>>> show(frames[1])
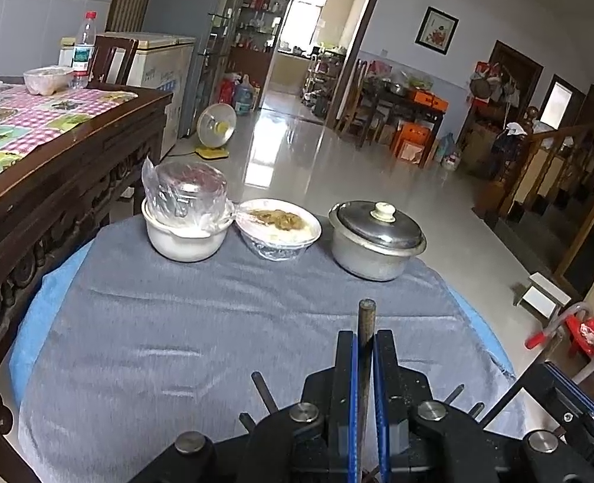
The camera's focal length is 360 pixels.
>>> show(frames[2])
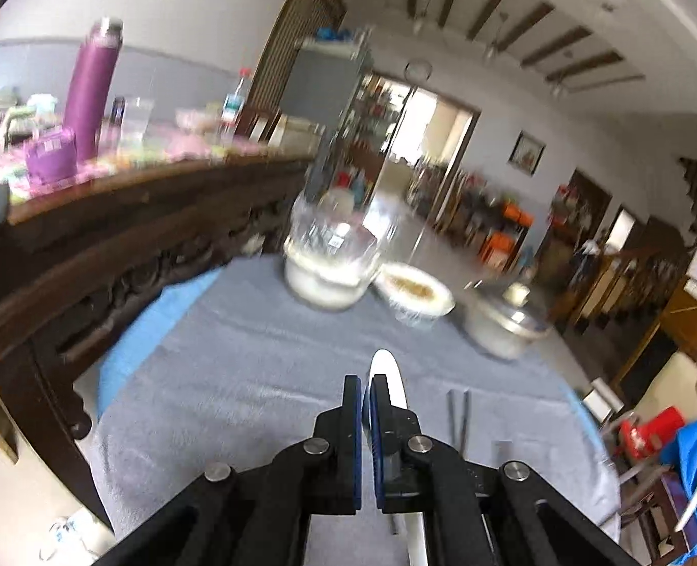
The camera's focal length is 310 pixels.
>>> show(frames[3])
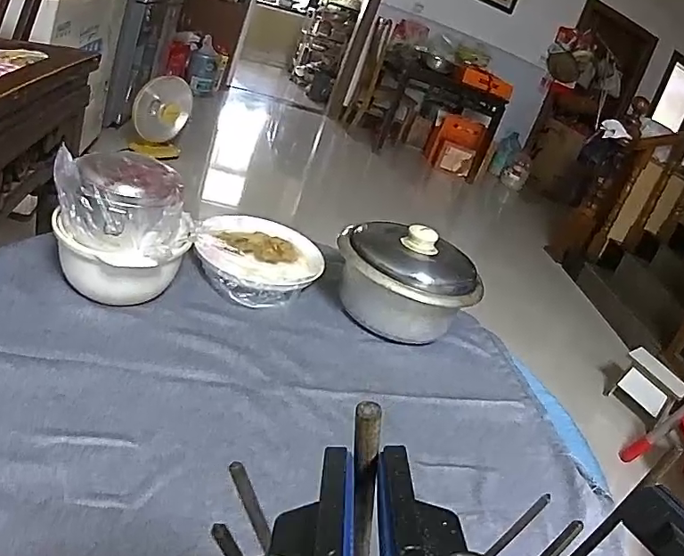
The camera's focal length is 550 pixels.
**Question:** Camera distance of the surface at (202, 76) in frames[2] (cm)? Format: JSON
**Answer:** {"value_cm": 147.7}

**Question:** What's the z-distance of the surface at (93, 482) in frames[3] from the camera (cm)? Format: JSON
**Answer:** {"value_cm": 41.5}

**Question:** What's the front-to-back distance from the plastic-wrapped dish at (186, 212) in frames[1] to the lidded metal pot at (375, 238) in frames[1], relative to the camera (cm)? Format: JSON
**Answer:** {"value_cm": 10.5}

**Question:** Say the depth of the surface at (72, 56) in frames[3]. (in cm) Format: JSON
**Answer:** {"value_cm": 86.4}

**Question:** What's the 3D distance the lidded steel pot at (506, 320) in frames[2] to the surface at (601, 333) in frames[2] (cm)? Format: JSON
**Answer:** {"value_cm": 296.6}

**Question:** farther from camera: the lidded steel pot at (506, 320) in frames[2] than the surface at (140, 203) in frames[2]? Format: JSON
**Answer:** {"value": true}

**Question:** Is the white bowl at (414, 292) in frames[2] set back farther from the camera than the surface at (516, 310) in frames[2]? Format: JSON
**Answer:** {"value": true}

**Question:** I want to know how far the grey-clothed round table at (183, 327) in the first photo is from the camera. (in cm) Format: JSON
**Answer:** {"value_cm": 53.6}

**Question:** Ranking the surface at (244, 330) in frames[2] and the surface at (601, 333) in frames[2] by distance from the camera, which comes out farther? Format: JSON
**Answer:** {"value": "surface at (601, 333) in frames[2]"}

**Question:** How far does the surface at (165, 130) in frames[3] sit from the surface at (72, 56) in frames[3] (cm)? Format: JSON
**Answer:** {"value_cm": 189.1}

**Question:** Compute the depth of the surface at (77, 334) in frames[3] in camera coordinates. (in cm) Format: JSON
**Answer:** {"value_cm": 56.5}

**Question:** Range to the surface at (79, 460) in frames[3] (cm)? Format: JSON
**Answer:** {"value_cm": 42.9}

